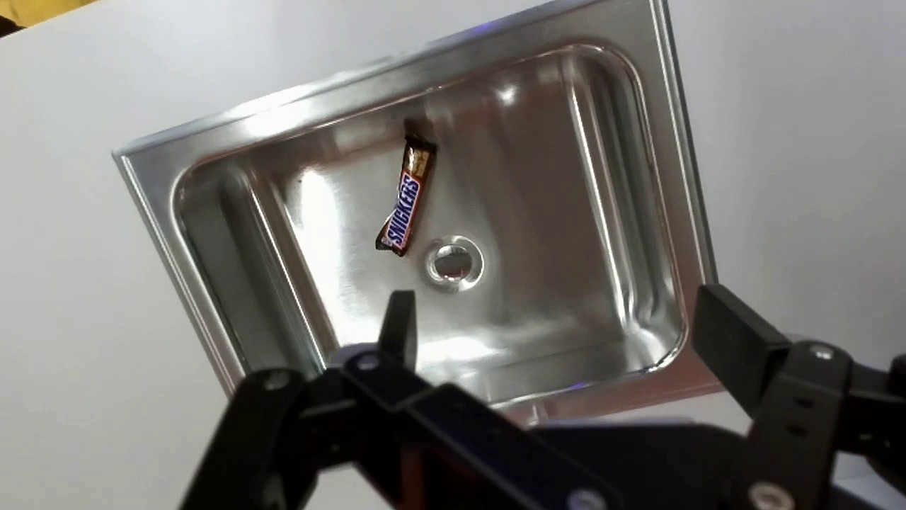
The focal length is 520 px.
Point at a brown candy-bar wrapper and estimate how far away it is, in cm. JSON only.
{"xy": [420, 153], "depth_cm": 53.5}
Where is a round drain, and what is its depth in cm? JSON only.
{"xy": [454, 264], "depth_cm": 58.7}
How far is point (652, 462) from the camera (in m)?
0.088
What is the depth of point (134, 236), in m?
0.536
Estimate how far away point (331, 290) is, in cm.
60.4
